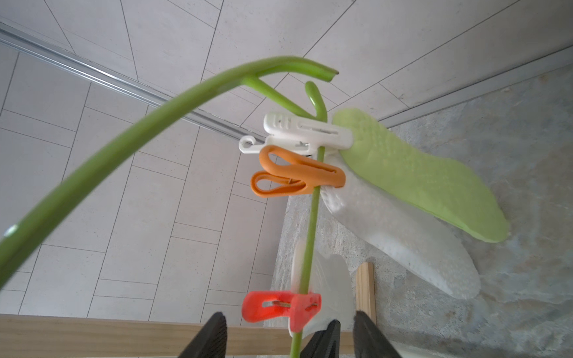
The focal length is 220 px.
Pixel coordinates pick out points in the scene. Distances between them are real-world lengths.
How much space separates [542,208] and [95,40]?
0.723 metres

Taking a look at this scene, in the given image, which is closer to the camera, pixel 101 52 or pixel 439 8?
pixel 439 8

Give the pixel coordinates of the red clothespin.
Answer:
(280, 308)

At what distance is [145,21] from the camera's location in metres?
0.370

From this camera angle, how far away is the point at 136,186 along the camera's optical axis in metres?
0.575

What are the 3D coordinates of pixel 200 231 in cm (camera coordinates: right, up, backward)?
(-25.2, -14.4, -63.7)

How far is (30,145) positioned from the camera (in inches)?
19.39

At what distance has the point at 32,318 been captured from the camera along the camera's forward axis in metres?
0.173

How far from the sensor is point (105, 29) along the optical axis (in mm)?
407

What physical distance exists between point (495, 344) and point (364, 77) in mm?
361

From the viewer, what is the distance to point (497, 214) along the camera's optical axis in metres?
0.234

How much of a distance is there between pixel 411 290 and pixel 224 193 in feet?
1.740

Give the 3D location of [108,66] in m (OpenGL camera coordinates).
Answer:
(-0.408, 0.239, -0.522)

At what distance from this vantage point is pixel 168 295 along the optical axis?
1.930ft

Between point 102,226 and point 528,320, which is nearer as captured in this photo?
point 528,320

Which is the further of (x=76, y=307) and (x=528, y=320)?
(x=76, y=307)

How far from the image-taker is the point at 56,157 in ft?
1.673

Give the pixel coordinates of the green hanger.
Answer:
[83, 169]

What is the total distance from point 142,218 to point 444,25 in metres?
0.693
